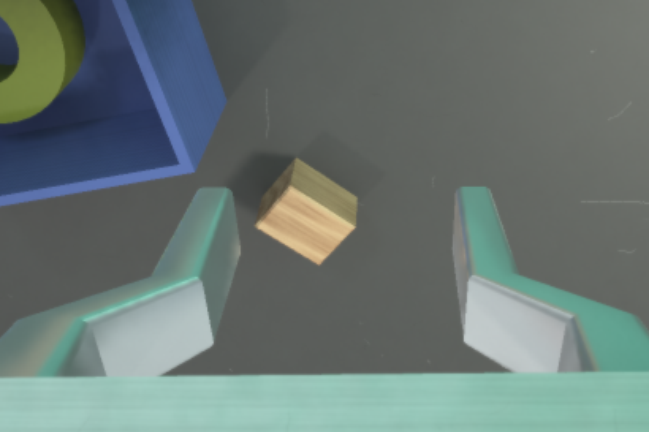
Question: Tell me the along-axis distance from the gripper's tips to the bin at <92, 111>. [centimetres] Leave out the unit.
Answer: 12

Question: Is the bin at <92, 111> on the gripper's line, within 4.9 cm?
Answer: Nope.

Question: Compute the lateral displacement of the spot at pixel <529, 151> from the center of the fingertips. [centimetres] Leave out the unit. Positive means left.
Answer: -7

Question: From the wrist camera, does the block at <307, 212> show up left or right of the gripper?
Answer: left

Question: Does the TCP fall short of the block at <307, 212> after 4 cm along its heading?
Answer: Yep.

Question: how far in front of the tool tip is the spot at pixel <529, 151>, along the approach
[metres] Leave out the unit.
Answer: 0.13

